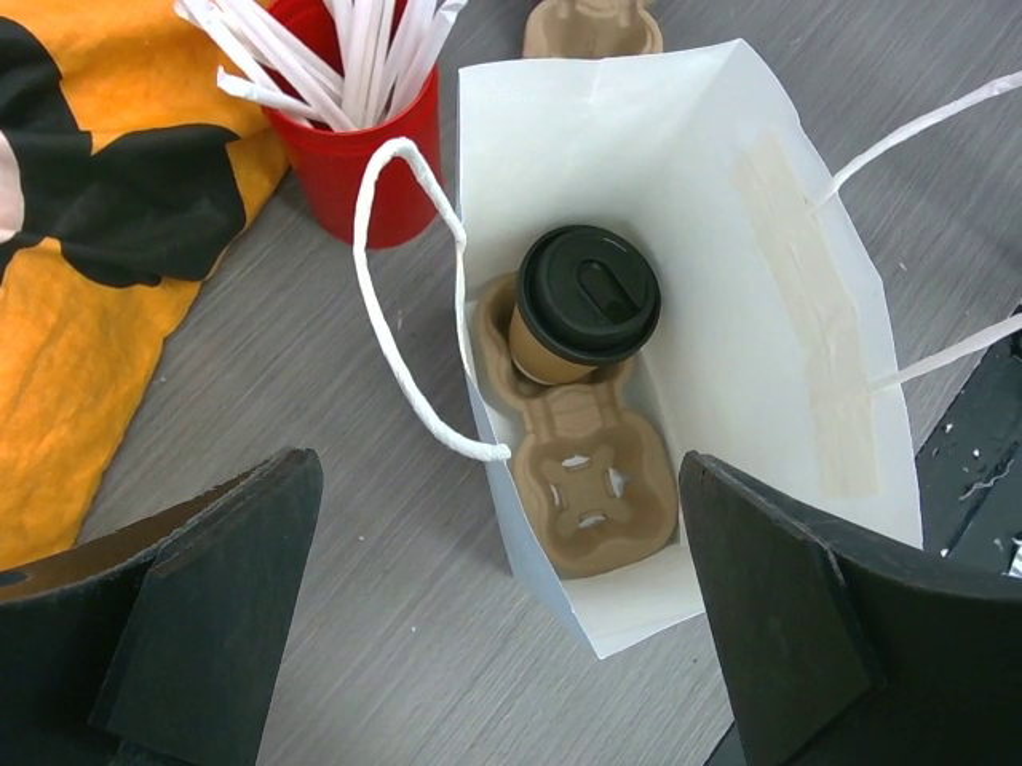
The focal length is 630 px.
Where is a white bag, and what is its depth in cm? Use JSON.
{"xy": [679, 152], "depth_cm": 29.6}
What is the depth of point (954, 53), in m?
0.571
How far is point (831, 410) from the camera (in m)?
0.255
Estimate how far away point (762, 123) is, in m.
0.246
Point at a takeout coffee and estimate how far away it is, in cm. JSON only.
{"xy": [586, 310], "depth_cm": 35.5}
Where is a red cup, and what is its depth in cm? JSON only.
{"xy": [328, 160], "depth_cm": 36.8}
